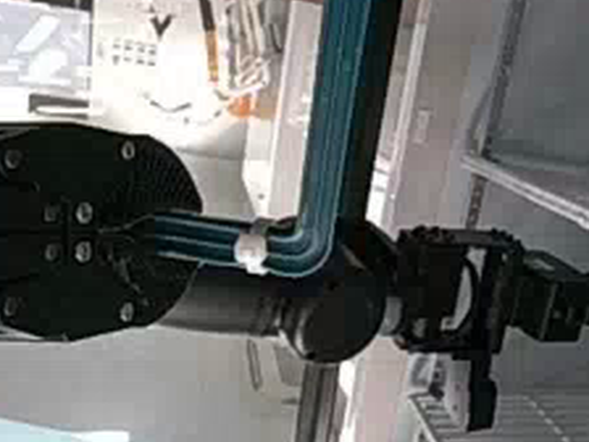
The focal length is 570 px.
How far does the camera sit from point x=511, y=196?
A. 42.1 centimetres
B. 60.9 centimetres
B
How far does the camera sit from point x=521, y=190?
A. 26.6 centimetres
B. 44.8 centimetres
B
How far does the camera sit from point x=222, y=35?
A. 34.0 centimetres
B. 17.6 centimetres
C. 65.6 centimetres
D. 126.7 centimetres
C
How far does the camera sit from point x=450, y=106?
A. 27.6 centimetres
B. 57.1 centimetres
B
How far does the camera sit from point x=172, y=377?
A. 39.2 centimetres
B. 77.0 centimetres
B
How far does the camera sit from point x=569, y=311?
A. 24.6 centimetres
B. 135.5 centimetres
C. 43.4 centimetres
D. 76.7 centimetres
C
